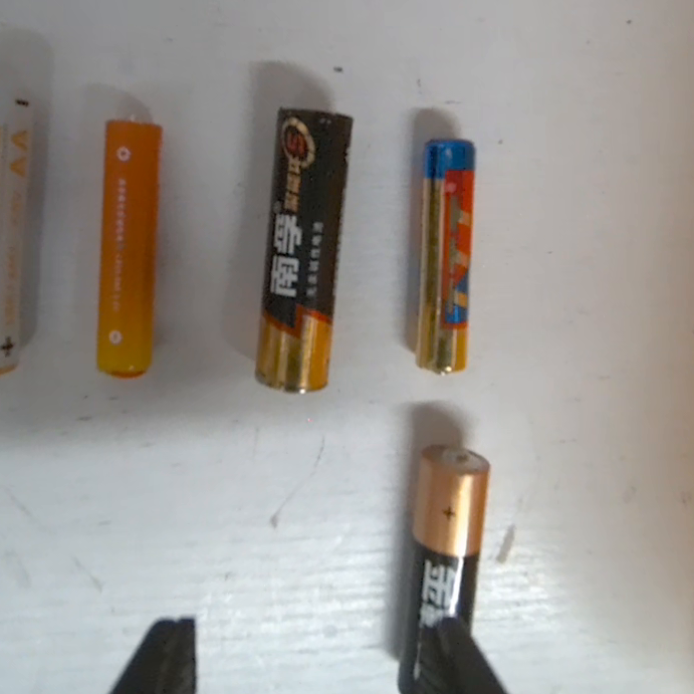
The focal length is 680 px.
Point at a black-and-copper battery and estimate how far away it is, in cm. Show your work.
Location: (310, 135)
Edges: (289, 390), (315, 111)
Apparent span = √((315 - 289)² + (390 - 111)²) = 280 px
Actual span ≈ 4.7 cm
Depth = focal length × actual span / apparent span = 680 × 4.7 / 280 = 11.4 cm
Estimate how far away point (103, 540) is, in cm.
13.5
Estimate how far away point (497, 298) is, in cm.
14.1
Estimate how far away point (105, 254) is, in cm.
12.2
